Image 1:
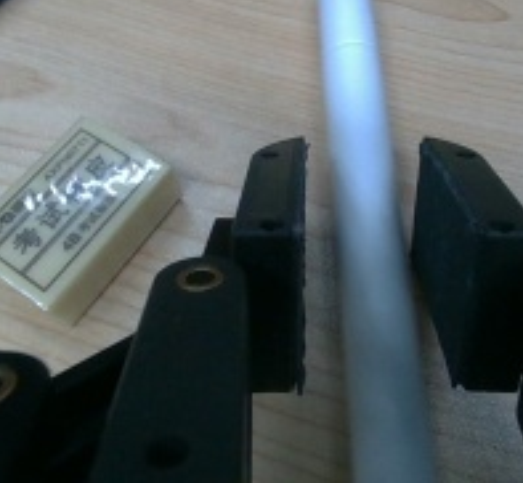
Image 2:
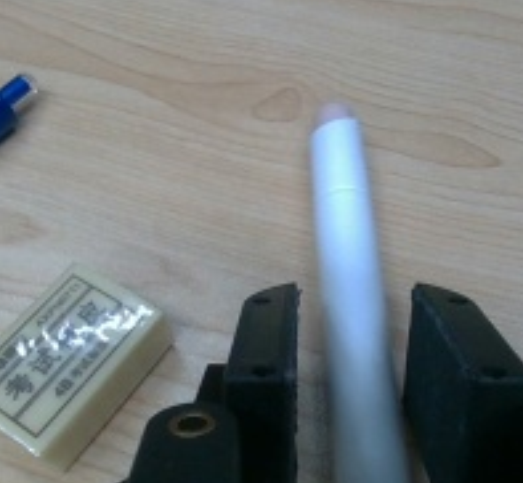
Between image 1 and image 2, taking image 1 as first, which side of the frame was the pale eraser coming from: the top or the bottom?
The top
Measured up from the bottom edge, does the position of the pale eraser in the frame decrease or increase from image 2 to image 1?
Increase
